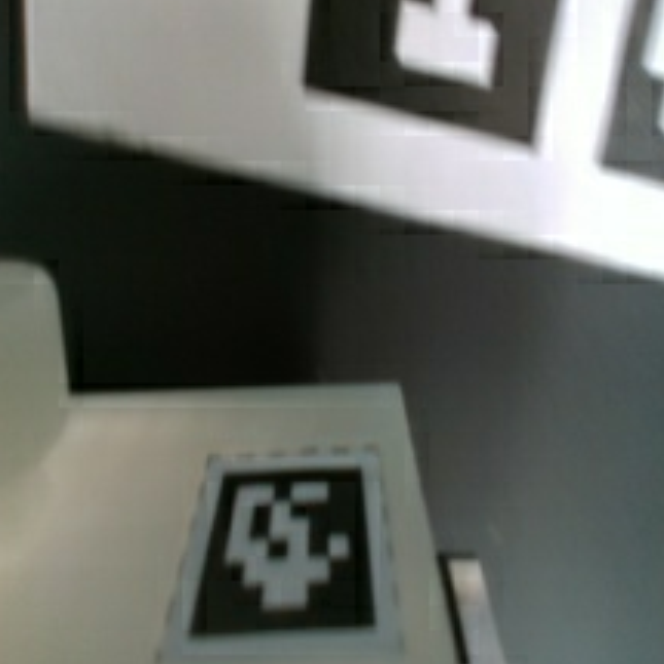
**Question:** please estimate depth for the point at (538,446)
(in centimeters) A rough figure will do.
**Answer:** That's 11 cm.

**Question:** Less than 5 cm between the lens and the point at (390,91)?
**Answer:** No

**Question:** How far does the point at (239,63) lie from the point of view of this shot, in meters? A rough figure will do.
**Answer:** Depth: 0.10 m.

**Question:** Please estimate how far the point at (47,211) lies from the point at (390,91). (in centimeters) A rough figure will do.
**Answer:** Best guess: 7 cm.

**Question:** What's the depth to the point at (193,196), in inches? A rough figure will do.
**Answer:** The point at (193,196) sits about 4 in away.

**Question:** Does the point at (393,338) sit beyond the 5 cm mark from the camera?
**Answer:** Yes

